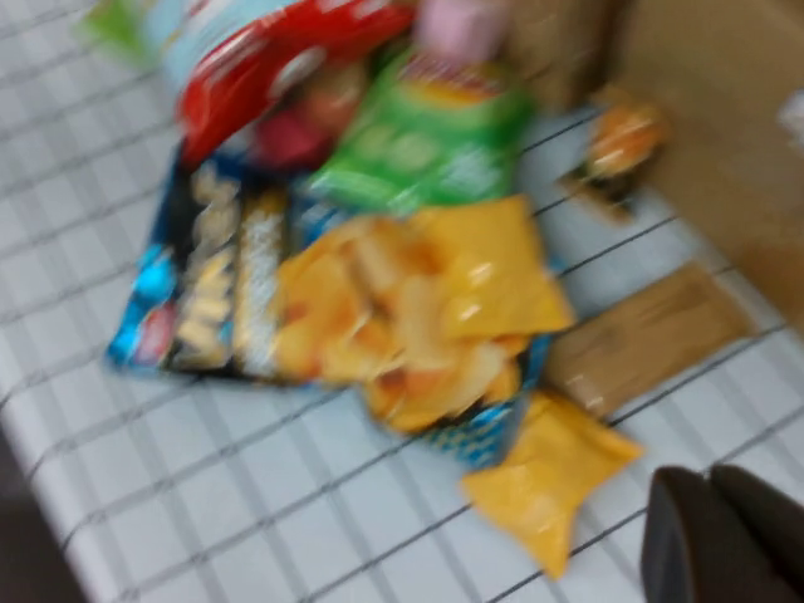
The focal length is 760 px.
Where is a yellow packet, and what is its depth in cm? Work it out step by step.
Location: (547, 471)
Opposite edges: (508, 532), (586, 414)
Span in pixels = sqrt((586 - 508)**2 + (532 - 414)**2) = 141 px
Actual span ~ 8.0 cm
Depth = focal length * actual span / span in pixels = 760 * 8.0 / 141 = 43.1 cm
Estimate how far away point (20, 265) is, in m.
0.490
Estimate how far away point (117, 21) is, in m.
0.560
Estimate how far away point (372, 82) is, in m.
0.497
